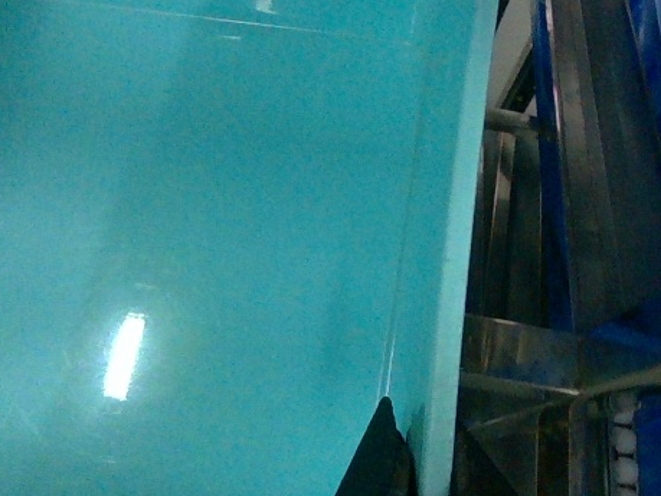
Q: What depth does the camera see the spot at x=630, y=479 at?
1. 125.1 cm
2. 180.6 cm
3. 86.7 cm
4. 60.0 cm
A: 4.
Q: The spot at x=113, y=146 — depth?
1. 20.0 cm
2. 7.3 cm
3. 4.4 cm
4. 12.1 cm
A: 1.
Q: Can you tell how far the spot at x=412, y=156 is from the camera?
1. 20.3 cm
2. 51.8 cm
3. 32.4 cm
A: 1.
